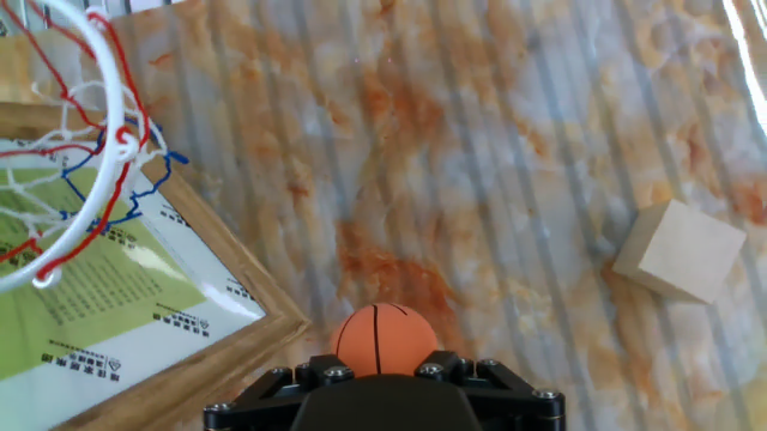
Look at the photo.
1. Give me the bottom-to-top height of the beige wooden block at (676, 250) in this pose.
Around 6.4 centimetres
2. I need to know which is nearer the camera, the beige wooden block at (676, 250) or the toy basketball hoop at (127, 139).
The toy basketball hoop
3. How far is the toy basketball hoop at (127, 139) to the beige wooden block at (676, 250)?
Around 36.3 centimetres
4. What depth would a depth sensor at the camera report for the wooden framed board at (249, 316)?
Around 42.8 centimetres
